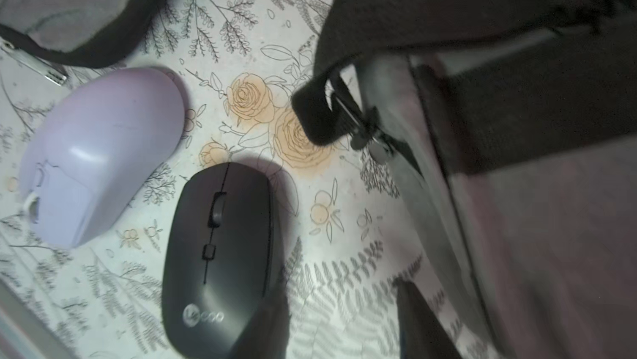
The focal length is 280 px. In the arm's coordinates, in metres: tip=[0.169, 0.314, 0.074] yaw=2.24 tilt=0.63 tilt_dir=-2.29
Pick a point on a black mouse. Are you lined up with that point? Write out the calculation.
Black mouse: at (217, 279)
Where the gripper would land if lowered straight down: (357, 261)
Offset right in the image ≈ -0.065 m
Offset up in the image ≈ -0.005 m
Image right, in the arm's axes = (cos(yaw), sin(yaw)) = (cos(2.24), sin(2.24)) = (-0.620, 0.784)
Image up, in the arm's axes = (-sin(yaw), cos(yaw)) = (-0.784, -0.620)
Move = offset right * image right + offset up * image up = -0.065 * (-0.620, 0.784) + (-0.005) * (-0.784, -0.620) = (0.044, -0.048) m
Target = tip + move = (0.169, 0.314) + (0.044, -0.048) = (0.213, 0.266) m
Length of the move = sqrt(0.044^2 + (-0.048)^2) = 0.065 m
Lined up (within 0.02 m)? 0.065 >= 0.02, so no
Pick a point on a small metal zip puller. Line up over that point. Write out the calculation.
Small metal zip puller: at (48, 75)
Where the gripper would land if lowered straight down: (357, 261)
Offset right in the image ≈ -0.211 m
Offset up in the image ≈ 0.106 m
Image right, in the arm's axes = (cos(yaw), sin(yaw)) = (cos(2.24), sin(2.24)) = (-0.620, 0.784)
Image up, in the arm's axes = (-sin(yaw), cos(yaw)) = (-0.784, -0.620)
Move = offset right * image right + offset up * image up = -0.211 * (-0.620, 0.784) + 0.106 * (-0.784, -0.620) = (0.048, -0.231) m
Target = tip + move = (0.169, 0.314) + (0.048, -0.231) = (0.217, 0.083) m
Length of the move = sqrt(0.048^2 + (-0.231)^2) = 0.236 m
Lined up to begin with (within 0.02 m)? 0.236 >= 0.02, so no
